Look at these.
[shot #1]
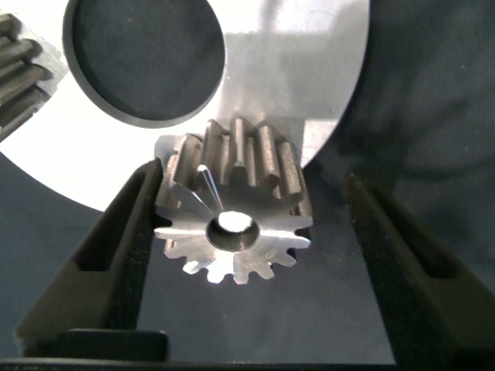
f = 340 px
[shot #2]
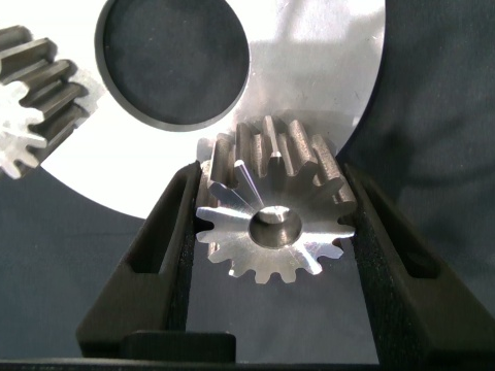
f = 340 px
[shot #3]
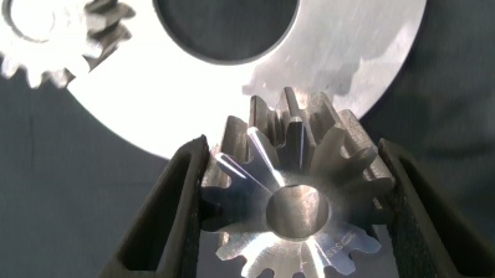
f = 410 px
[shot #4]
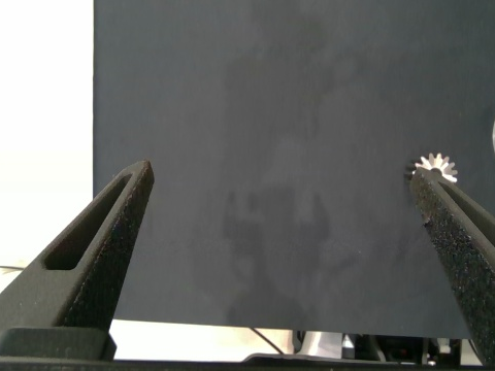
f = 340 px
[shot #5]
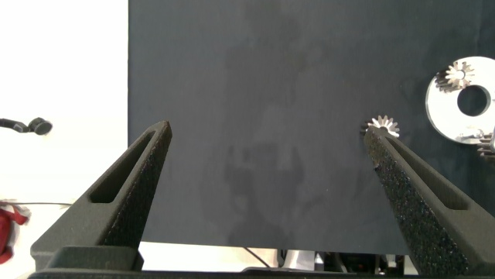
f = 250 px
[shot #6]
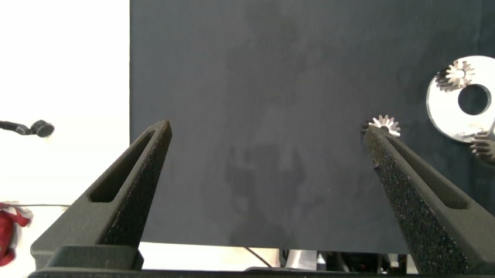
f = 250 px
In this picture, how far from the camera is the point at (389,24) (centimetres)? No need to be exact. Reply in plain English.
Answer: Maybe 42 cm.
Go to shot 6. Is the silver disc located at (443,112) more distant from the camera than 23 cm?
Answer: yes
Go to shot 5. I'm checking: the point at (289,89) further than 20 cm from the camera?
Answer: yes
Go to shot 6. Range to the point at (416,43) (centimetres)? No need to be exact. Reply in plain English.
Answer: The camera is 42 cm from the point at (416,43).
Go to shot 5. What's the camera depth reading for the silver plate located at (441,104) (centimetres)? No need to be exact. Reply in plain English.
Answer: That's 41 cm.
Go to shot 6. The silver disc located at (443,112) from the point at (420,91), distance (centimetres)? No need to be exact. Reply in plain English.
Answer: About 5 cm.
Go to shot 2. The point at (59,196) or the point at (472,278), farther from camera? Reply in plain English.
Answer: The point at (472,278) sits farther back.
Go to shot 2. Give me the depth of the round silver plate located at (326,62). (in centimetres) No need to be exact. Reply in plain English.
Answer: 12 cm, roughly.
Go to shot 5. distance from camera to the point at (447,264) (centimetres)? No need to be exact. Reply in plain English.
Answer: Depth: 7 cm.
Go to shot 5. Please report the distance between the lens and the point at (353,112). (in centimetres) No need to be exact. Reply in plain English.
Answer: The point at (353,112) sits about 43 cm away.
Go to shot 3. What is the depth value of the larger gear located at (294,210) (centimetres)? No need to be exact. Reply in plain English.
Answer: I'd say 10 cm.
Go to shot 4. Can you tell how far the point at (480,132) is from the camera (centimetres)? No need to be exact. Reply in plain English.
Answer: Roughly 41 cm.
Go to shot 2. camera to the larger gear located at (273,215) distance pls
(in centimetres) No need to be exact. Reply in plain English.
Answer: It's roughly 11 cm from the lens.
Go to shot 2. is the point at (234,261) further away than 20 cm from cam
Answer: no
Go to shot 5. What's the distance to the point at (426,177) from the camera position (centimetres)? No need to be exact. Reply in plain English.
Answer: Its depth is about 9 cm.
